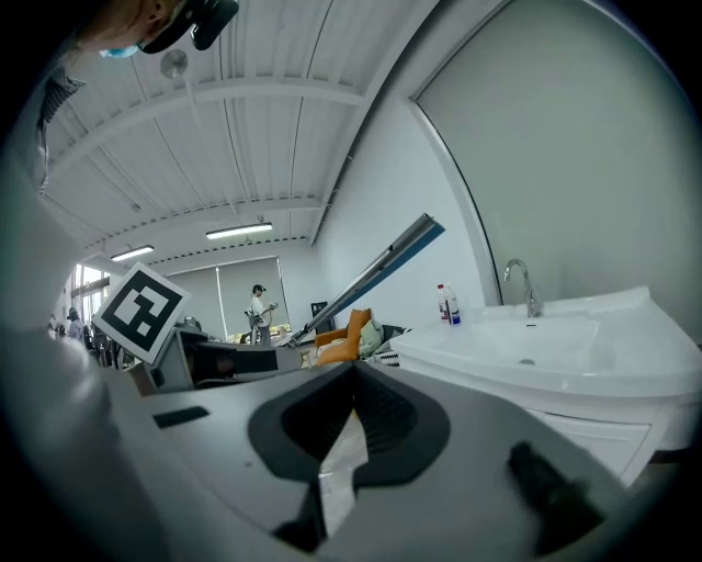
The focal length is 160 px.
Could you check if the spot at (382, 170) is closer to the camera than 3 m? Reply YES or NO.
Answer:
YES
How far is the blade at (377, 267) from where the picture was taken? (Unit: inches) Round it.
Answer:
3
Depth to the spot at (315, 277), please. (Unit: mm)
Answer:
4411
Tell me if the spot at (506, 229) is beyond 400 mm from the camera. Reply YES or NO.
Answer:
YES
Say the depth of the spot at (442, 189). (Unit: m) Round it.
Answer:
0.89
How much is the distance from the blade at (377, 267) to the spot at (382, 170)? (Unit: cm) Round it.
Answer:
169
